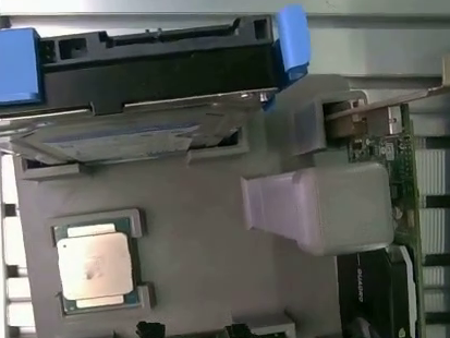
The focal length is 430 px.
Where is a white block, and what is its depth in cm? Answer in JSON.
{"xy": [321, 208], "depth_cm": 13.4}
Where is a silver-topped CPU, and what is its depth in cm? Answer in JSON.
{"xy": [94, 269], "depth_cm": 25.6}
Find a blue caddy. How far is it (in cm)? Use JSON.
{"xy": [114, 84], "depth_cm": 12.1}
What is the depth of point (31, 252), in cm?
26.9
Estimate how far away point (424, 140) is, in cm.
28.8
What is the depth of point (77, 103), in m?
0.121
